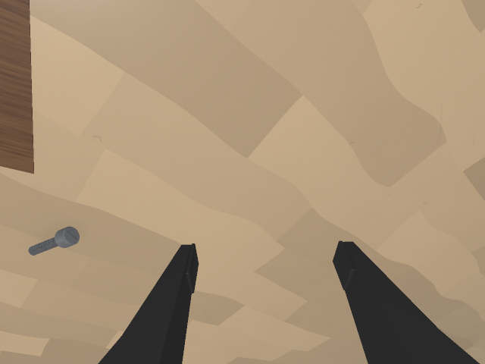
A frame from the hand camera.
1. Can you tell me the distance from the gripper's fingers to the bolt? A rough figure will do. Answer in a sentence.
The straight-line distance between the gripper tips and the bolt is 12 centimeters.
